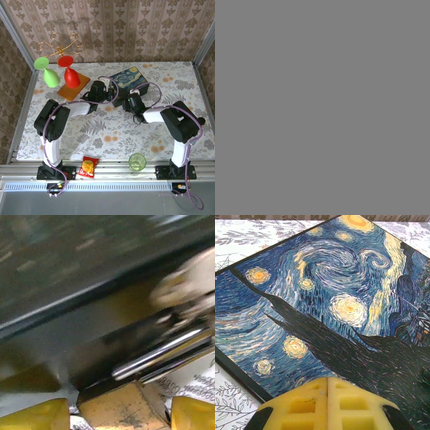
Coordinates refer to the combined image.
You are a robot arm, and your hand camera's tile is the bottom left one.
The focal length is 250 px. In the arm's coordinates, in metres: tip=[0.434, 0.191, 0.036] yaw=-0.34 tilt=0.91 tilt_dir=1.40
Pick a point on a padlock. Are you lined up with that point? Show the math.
Padlock: pixel (118, 415)
Where the gripper would land, going straight down: (120, 409)
Offset right in the picture ~ 0.000 m
Offset up in the picture ~ -0.002 m
Picture right, in the arm's axes = (cos(yaw), sin(yaw)) = (cos(-0.34), sin(-0.34)) = (0.943, -0.333)
Picture up, in the arm's axes = (-sin(yaw), cos(yaw)) = (0.333, 0.943)
Move = offset right * picture right + offset up * picture up = 0.000 * (0.943, -0.333) + (-0.002) * (0.333, 0.943) = (-0.001, -0.002) m
Target = tip + move = (0.434, 0.191) + (-0.001, -0.002) = (0.433, 0.189) m
Length of the move = sqrt((-0.001)**2 + (-0.002)**2) = 0.002 m
Lined up (within 0.02 m)? 0.002 < 0.02, so yes
